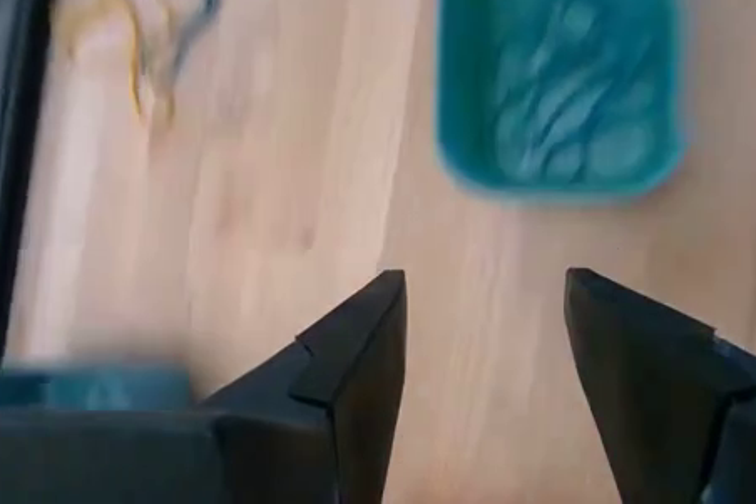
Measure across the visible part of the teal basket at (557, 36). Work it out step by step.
Actual size ≈ 11.7 cm
Edge pixels: (439, 51), (679, 51)
Apparent size = 679 - 439 = 240 px
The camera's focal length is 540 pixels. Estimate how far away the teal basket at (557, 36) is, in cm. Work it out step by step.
Depth = focal length · actual size / apparent size = 540 · 11.7 / 240 = 26.3 cm
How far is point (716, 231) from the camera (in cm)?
25.6
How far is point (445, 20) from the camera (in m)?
0.246
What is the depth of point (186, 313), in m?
0.353
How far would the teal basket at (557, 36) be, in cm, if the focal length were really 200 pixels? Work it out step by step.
Depth = focal length · actual size / apparent size = 200 · 11.7 / 240 = 9.8 cm
